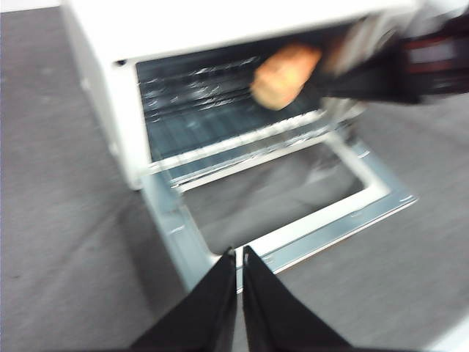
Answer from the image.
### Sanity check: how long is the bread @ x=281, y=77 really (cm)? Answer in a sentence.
The estimated length of the bread @ x=281, y=77 is 8.7cm.

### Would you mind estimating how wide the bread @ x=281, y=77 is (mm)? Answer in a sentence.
The true width of the bread @ x=281, y=77 is 56mm.

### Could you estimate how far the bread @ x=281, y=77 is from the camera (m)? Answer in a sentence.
The z-distance from the camera to the bread @ x=281, y=77 is 0.402m.

